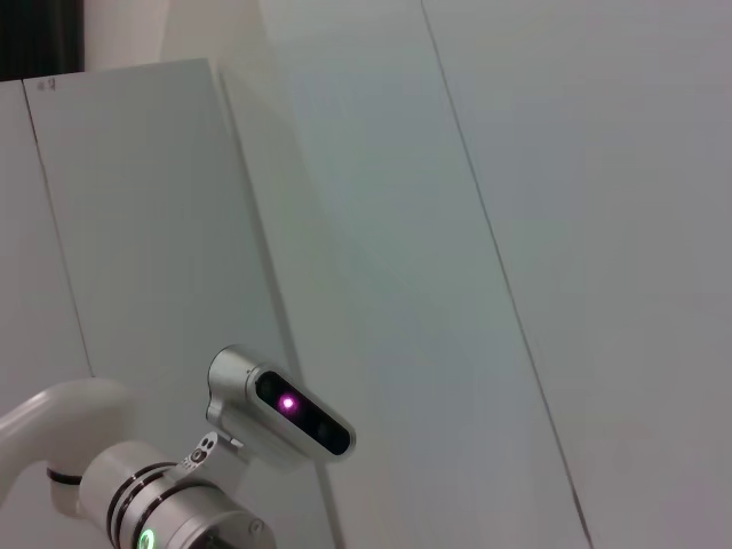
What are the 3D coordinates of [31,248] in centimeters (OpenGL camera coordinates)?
(-61.0, 4.9, -124.6)

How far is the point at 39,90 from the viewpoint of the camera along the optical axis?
124.5cm

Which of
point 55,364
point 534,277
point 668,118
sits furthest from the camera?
point 55,364

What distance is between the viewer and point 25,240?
4.083 ft

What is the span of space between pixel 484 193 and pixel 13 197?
97.8 centimetres

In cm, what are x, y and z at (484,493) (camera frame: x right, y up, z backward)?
(12.4, -24.3, -78.0)

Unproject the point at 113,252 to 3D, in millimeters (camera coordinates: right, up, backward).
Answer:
(-472, 44, -1266)

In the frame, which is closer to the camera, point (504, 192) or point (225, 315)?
point (504, 192)

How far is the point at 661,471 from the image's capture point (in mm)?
510

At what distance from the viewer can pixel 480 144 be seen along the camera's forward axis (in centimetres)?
58.3

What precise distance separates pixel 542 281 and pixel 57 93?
1033 millimetres

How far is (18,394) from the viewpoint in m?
1.225

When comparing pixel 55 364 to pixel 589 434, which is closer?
pixel 589 434

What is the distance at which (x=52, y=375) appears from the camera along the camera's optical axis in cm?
123.8

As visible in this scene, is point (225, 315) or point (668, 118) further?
point (225, 315)

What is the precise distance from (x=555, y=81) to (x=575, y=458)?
0.320 metres

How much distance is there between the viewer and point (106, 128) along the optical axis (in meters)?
1.260

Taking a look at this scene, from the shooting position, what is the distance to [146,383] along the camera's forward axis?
4.158ft

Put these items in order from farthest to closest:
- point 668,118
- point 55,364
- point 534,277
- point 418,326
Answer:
point 55,364 → point 418,326 → point 534,277 → point 668,118

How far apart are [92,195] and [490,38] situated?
0.941 metres

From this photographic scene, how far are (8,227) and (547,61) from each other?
107.7 cm

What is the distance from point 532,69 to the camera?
50.4cm

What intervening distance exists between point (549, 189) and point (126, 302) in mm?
951
